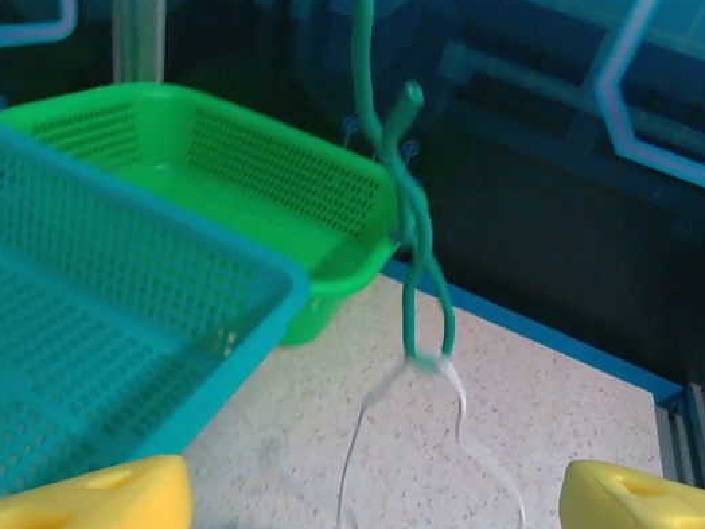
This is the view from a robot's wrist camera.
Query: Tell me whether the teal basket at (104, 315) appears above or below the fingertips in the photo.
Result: above
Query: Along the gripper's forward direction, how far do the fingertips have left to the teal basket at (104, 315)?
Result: 11.8 inches
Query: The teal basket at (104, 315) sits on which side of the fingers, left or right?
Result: left
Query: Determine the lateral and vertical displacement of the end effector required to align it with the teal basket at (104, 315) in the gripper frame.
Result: 8.8 inches left, then 5.4 inches down
